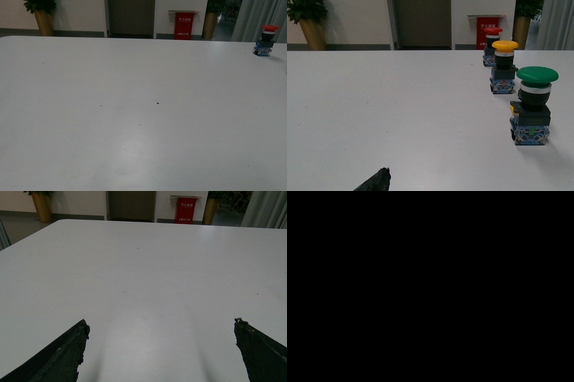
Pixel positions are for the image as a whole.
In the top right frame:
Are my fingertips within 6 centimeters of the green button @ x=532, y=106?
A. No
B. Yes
A. No
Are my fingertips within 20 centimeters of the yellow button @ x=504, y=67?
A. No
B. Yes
A. No
